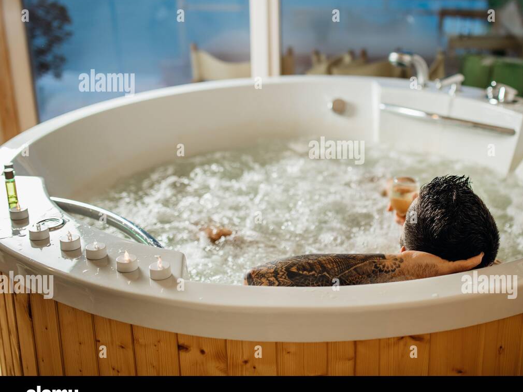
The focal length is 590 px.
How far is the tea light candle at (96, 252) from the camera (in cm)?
115.5
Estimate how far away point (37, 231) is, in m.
1.227
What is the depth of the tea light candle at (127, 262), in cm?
112.3
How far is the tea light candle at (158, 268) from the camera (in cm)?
109.8
